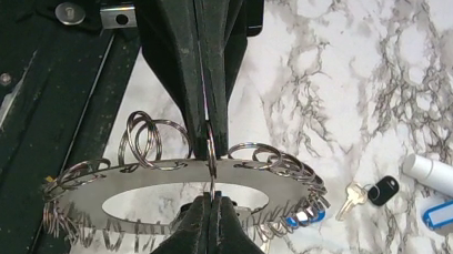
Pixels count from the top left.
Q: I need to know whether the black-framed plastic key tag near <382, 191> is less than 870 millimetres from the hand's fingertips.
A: yes
